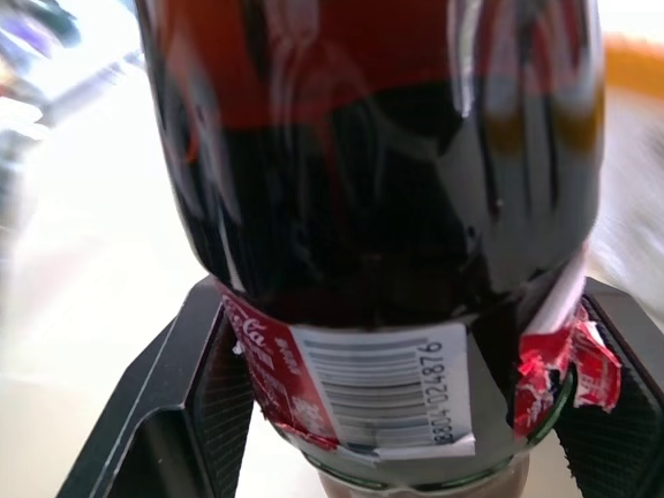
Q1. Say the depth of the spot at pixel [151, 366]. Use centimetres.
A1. It's roughly 6.1 cm from the lens.

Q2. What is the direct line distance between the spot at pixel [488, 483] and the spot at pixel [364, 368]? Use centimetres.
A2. Best guess: 3.3 cm.

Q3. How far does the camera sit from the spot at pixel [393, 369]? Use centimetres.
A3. Depth: 5.3 cm.

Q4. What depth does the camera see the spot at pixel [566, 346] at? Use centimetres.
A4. I'd estimate 5.7 cm.

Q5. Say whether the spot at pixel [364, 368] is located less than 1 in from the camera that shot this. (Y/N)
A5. N.

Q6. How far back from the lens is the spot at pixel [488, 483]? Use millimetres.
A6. Looks like 68 mm.

